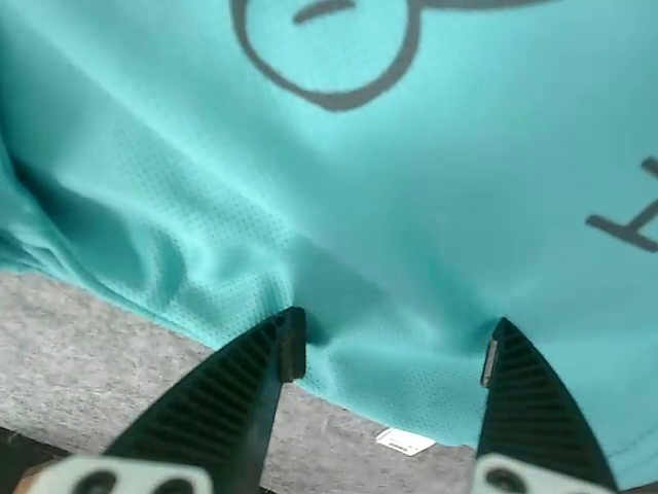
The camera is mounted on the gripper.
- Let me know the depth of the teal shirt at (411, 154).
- The teal shirt at (411, 154) lies at roughly 88 millimetres from the camera.
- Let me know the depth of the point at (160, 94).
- The point at (160, 94) lies at roughly 84 millimetres from the camera.
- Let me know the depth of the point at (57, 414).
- The point at (57, 414) lies at roughly 212 millimetres from the camera.
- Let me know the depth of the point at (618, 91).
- The point at (618, 91) lies at roughly 77 millimetres from the camera.
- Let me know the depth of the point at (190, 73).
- The point at (190, 73) lies at roughly 82 millimetres from the camera.
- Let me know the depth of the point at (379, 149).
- The point at (379, 149) lies at roughly 88 millimetres from the camera.
